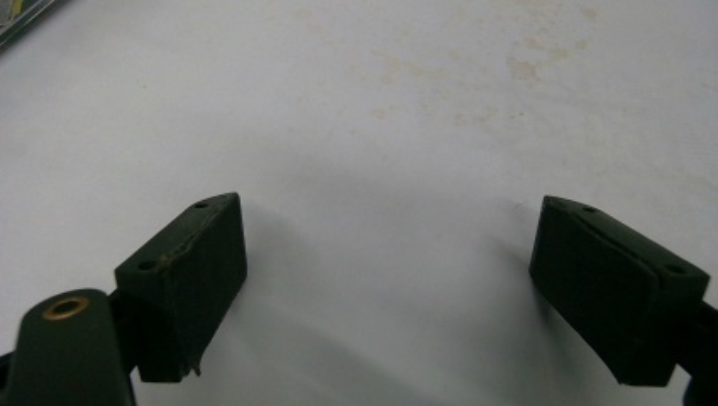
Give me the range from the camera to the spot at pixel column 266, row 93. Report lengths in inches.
5.3
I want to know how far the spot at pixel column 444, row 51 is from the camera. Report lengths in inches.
5.8
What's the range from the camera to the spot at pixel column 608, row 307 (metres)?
0.067
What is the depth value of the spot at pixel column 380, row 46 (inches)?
5.8
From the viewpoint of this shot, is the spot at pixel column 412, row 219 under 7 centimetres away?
Nope
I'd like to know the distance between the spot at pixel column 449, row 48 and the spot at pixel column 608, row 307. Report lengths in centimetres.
11.4
